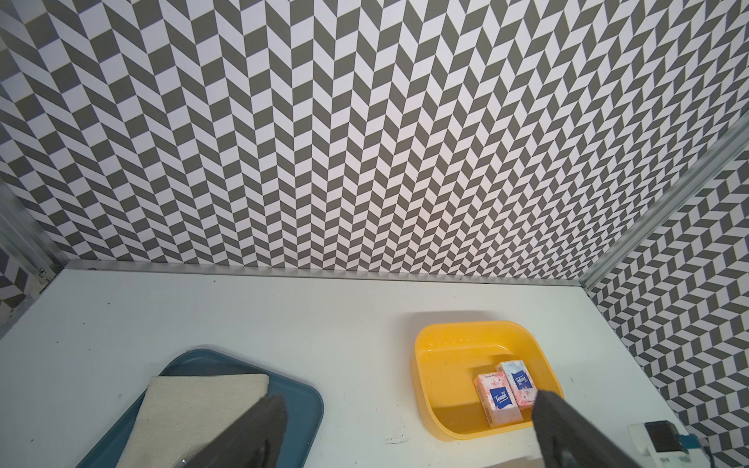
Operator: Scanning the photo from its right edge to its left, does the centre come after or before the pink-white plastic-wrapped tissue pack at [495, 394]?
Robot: after
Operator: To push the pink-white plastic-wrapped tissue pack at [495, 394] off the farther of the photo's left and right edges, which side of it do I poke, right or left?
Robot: right
